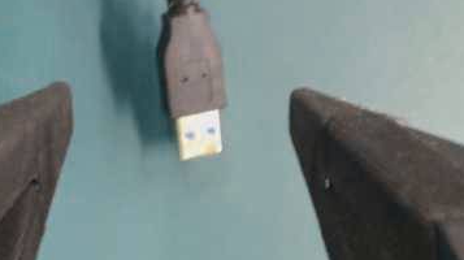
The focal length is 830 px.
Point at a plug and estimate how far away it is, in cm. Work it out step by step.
Location: (189, 48)
Edges: (163, 86), (222, 79)
Span in pixels = √((222 - 163)² + (86 - 79)²) = 59 px
Actual span ≈ 1.6 cm
Distance = focal length × actual span / span in pixels = 830 × 1.6 / 59 = 22.5 cm
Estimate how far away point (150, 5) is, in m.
0.237
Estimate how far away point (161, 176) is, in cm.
23.7
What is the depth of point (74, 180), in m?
0.232
